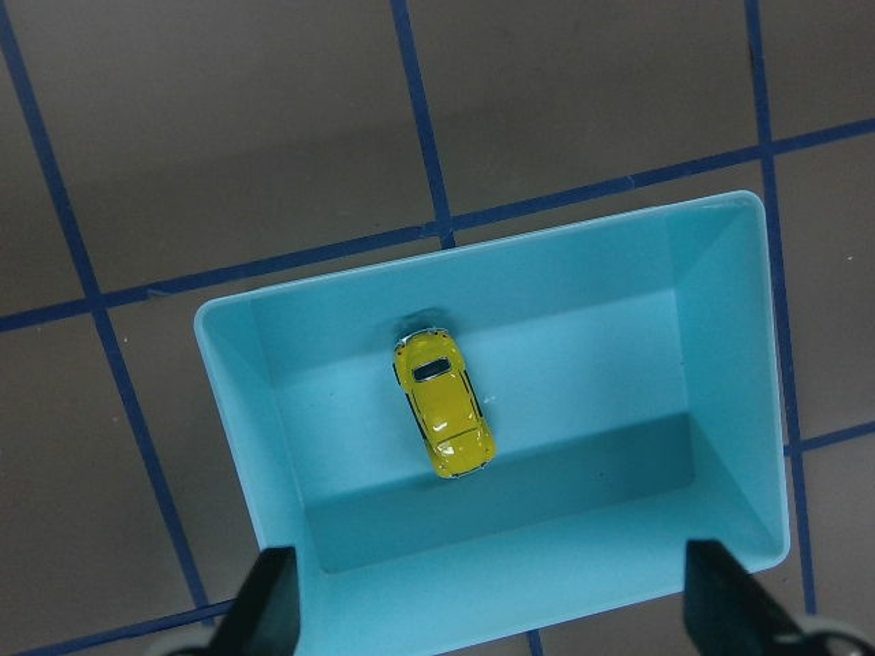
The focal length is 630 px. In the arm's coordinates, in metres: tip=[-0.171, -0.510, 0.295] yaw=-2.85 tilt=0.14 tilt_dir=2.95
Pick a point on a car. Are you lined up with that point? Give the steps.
Car: at (432, 379)
Going straight down, the gripper lands at: (407, 351)
Offset right in the picture ≈ 0.015 m
Offset up in the picture ≈ -0.018 m
Picture right, in the arm's axes = (cos(yaw), sin(yaw)) = (cos(-2.85), sin(-2.85)) = (-0.958, -0.287)
Picture up, in the arm's axes = (-sin(yaw), cos(yaw)) = (0.287, -0.958)
Move = offset right · picture right + offset up · picture up = 0.015 · (-0.958, -0.287) + (-0.018) · (0.287, -0.958) = (-0.020, 0.013) m
Goal = tip + move = (-0.171, -0.510) + (-0.020, 0.013) = (-0.191, -0.497) m
Distance to move = √((-0.020)² + 0.013²) = 0.024 m
Lined up (within 0.02 m)? 0.024 ≥ 0.02, so no
